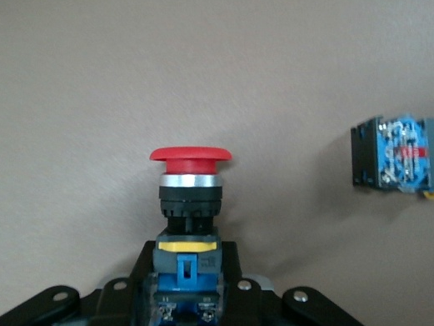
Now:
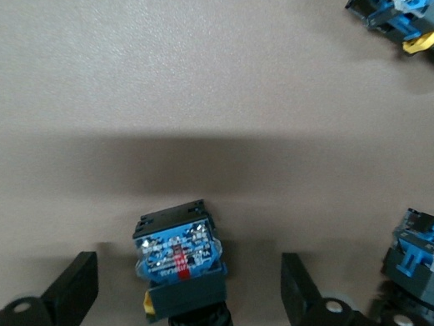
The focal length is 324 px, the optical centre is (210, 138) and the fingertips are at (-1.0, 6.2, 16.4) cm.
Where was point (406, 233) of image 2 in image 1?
out of view
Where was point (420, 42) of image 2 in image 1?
out of view
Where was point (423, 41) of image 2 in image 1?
out of view
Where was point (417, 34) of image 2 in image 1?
[432, 191]
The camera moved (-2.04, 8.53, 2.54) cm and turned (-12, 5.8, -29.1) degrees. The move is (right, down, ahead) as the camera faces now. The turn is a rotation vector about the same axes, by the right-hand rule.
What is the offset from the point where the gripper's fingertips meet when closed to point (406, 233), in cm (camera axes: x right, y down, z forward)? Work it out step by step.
Same point in image 1: out of view, so can't triangulate
Depth ≈ 16.8 cm
Right of the camera ≈ 10.3 cm
Down from the camera ≈ 5.0 cm
From the fingertips = (right, down, depth) - fingertips = (10.3, 5.0, 16.8) - (-1.0, 6.2, 16.4) = (11.3, -1.2, 0.4) cm
Would closing now pinch that exact spot? no
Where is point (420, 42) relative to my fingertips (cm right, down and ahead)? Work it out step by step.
Same point in image 1: out of view, so can't triangulate
Depth ≈ 14.6 cm
Right of the camera ≈ 9.6 cm
Down from the camera ≈ -4.4 cm
From the fingertips = (right, down, depth) - fingertips = (9.6, -4.4, 14.6) - (-1.0, 6.2, 16.4) = (10.6, -10.6, -1.8) cm
Would closing now pinch that exact spot? no
